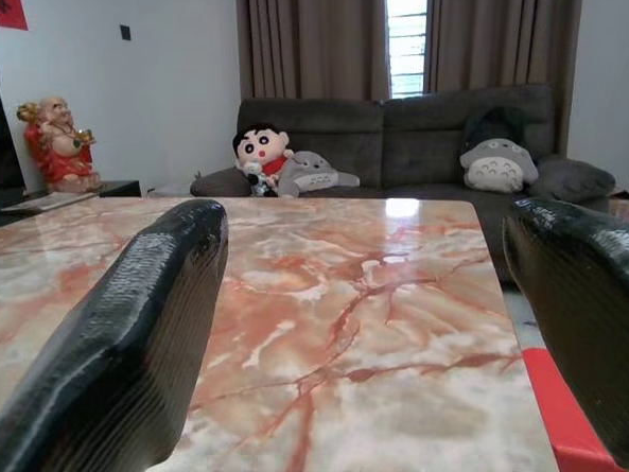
**Camera distance of pixel x=219, y=275? No need to be exact. Reply in plain English.**
I'd estimate 4 in.

**Pixel x=248, y=292 and pixel x=365, y=341: which is further from the camera? Reply in plain English.**
Pixel x=248, y=292 lies farther out.

**What is the depth separation between pixel x=601, y=414 and pixel x=16, y=230, the farther of the two? No need to be exact. Reply in plain English.**
Around 29 in, I think.

